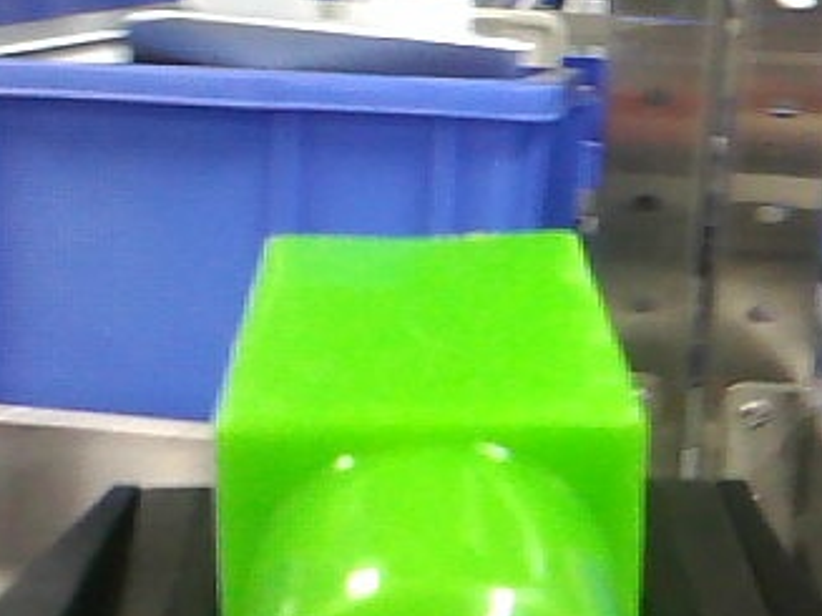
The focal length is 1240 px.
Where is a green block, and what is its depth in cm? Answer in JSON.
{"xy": [436, 380], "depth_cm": 9.6}
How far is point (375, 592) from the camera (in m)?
0.080
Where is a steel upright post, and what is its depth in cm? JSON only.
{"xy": [712, 41], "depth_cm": 56.5}
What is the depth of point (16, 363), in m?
0.553
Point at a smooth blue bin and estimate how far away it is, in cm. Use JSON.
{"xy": [137, 242], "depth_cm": 54.1}
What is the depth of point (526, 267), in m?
0.119
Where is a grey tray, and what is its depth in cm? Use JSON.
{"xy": [348, 38], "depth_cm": 56.1}
